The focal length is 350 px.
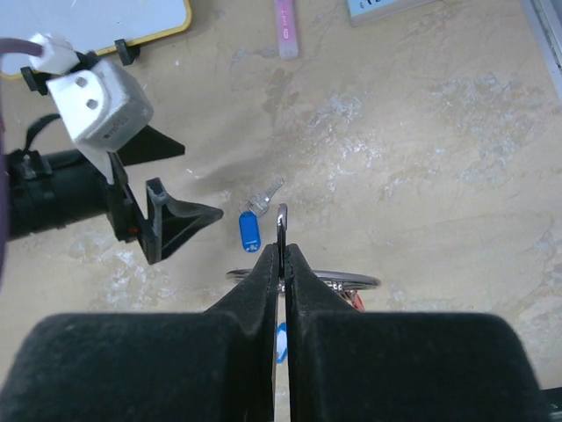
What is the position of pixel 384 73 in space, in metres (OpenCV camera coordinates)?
(0.114, -0.166, 0.401)

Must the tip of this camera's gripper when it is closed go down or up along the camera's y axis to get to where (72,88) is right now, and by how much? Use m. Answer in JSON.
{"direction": "up", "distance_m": 0.092}

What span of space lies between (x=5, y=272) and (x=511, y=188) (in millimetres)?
655

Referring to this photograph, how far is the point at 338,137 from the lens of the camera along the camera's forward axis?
40.4 cm

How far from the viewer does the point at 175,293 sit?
425mm

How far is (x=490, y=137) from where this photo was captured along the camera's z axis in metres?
0.369

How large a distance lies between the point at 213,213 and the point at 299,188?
116 millimetres

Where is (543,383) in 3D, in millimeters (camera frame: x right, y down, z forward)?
(252, 165, 335)

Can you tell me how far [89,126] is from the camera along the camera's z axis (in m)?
0.199

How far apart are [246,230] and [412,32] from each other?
0.992 ft

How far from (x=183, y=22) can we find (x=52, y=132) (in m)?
0.250

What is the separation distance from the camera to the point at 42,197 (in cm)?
24.4

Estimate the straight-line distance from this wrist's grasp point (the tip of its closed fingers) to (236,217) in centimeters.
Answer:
27.7

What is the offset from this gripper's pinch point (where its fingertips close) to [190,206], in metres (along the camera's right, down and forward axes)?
(-0.083, -0.024, 0.154)

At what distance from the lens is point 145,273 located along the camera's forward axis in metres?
0.436

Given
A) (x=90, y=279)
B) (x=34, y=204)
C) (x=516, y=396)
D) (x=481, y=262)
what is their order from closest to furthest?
(x=516, y=396)
(x=34, y=204)
(x=481, y=262)
(x=90, y=279)

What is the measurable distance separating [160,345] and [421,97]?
16.51 inches

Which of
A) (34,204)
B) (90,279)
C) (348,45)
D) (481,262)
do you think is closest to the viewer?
(34,204)

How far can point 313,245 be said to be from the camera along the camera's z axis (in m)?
0.396

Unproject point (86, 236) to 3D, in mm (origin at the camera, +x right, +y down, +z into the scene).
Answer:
(-270, 28, 461)

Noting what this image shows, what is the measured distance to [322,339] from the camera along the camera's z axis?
0.035m

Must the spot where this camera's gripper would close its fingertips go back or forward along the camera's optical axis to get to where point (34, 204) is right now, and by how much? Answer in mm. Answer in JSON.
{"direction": "forward", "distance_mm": 93}

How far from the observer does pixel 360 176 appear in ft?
1.291

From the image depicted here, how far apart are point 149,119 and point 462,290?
0.336 m

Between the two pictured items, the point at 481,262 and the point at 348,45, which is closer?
the point at 481,262

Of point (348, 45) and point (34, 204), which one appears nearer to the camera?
point (34, 204)

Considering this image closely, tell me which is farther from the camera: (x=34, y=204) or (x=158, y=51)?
(x=158, y=51)
